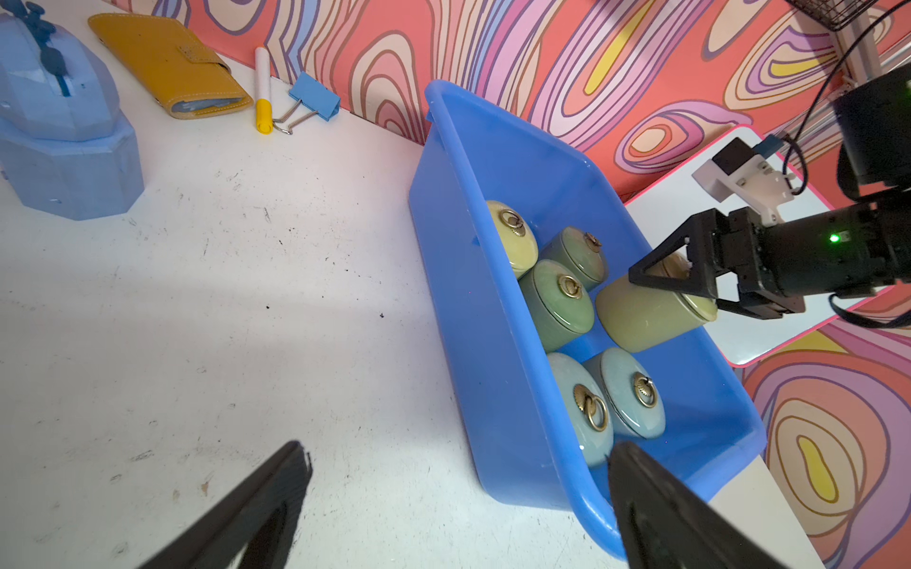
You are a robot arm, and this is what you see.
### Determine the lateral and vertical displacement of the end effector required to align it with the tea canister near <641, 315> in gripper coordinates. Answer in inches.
It's 7.8 in right and 3.9 in down in the gripper's frame.

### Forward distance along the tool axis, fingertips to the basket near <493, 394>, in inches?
4.3 in forward.

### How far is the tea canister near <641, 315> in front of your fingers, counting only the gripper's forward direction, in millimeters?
The tea canister near <641, 315> is 228 mm ahead.

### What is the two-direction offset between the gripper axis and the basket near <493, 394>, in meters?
In the tool frame, pointing the fingers straight at the basket near <493, 394> calls for a shift of 0.026 m right and 0.087 m down.

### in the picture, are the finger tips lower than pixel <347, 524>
No.

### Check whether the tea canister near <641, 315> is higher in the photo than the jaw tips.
Yes.

